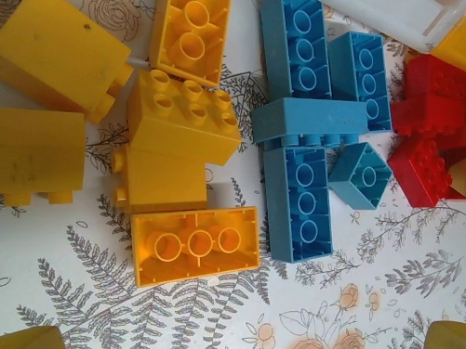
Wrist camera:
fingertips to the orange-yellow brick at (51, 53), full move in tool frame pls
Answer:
It needs 7.0 cm to the left, 6.5 cm up and 7.2 cm forward.
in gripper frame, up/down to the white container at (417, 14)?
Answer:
Around 8.3 cm up, I think.
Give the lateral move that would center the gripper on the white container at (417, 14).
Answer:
Around 11.4 cm to the right.
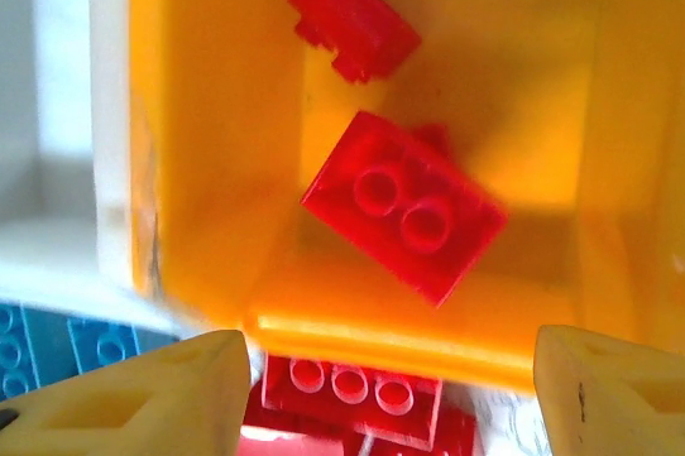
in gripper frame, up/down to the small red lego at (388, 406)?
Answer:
Around 7.4 cm down, I think.
